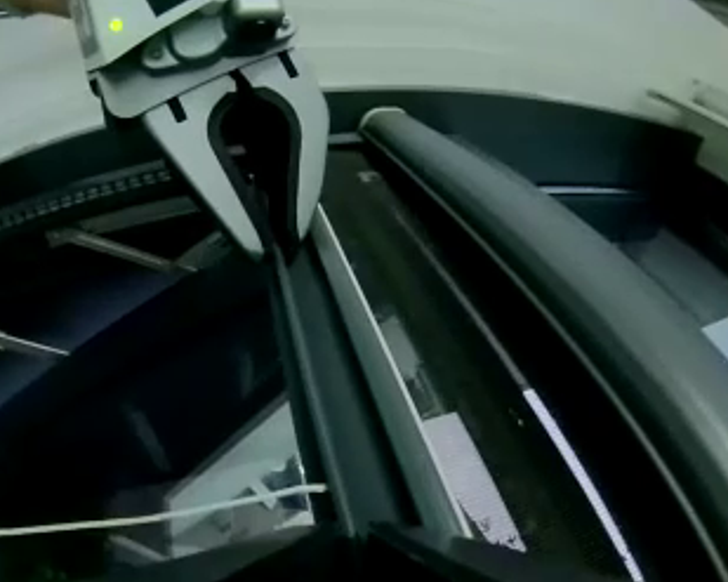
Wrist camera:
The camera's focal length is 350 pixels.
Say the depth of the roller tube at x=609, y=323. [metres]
0.139
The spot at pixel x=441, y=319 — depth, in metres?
0.165
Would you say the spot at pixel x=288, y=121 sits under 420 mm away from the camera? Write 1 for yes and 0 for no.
1
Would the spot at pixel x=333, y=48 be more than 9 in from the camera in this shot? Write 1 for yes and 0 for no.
1
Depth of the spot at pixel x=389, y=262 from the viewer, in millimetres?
196
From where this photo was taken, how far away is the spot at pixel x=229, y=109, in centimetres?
17.3
